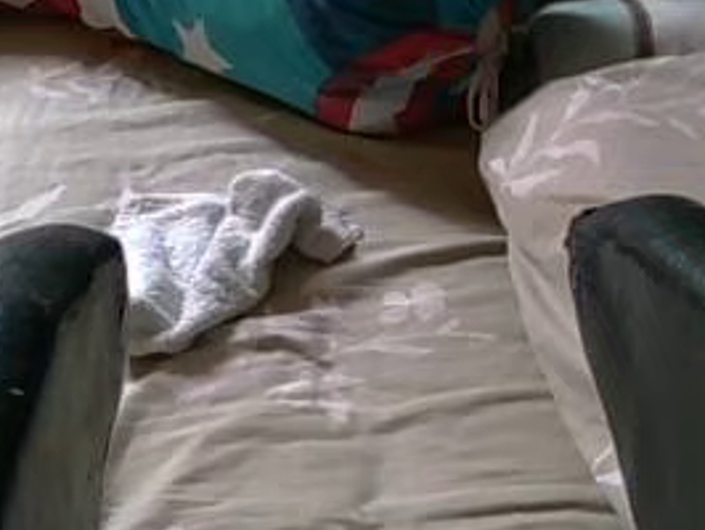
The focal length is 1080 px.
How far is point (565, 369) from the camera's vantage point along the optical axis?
0.52 meters

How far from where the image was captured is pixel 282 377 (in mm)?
594

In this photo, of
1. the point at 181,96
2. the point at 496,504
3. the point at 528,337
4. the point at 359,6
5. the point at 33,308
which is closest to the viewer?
the point at 33,308

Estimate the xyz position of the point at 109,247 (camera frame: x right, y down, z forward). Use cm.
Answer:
(-2.2, -0.2, 9.5)

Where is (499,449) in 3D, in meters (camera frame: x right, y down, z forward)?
(0.073, 0.093, 0.537)

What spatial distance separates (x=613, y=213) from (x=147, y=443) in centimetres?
48.8

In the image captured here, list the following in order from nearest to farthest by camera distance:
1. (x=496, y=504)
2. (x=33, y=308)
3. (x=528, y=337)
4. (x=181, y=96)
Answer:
(x=33, y=308)
(x=496, y=504)
(x=528, y=337)
(x=181, y=96)

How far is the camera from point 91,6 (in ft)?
2.86

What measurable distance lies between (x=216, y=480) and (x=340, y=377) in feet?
0.32

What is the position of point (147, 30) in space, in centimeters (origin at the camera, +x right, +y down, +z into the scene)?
(-16.7, -18.9, 84.3)

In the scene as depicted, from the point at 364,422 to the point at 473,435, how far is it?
0.192 ft

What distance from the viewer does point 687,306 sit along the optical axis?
0.08 metres

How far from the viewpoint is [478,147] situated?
2.421 ft

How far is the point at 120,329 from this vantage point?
0.335 feet

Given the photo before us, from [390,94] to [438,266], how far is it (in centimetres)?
13.8

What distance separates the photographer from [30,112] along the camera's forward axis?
83.5 cm

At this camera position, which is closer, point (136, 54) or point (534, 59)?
point (534, 59)

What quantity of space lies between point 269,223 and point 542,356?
198 mm

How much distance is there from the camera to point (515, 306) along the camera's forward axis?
2.028 ft

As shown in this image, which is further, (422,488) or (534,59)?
(534,59)

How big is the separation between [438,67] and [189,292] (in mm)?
231

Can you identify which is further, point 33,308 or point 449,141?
point 449,141

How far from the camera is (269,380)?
0.59 metres
